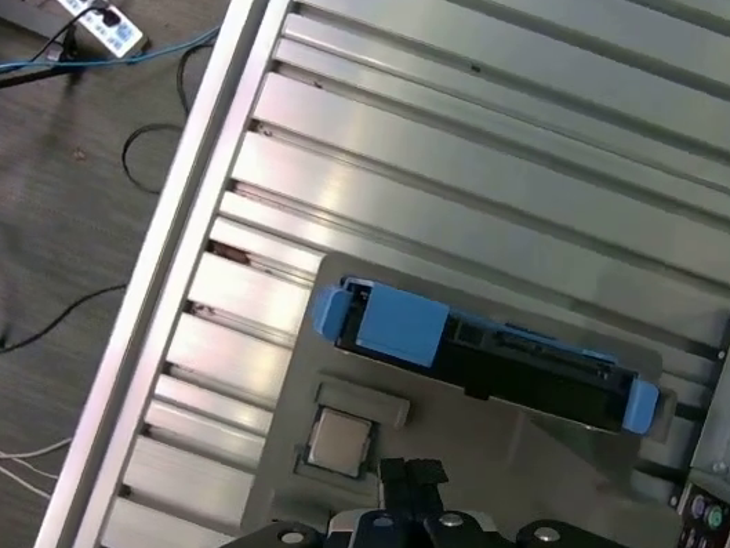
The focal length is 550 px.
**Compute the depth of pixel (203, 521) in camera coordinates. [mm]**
335 millimetres

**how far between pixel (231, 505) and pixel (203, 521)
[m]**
0.020 metres

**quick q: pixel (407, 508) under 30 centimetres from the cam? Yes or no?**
yes

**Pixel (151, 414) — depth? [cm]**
33.7 centimetres

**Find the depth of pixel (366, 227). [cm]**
34.1 centimetres

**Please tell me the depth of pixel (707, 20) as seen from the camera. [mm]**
347 millimetres

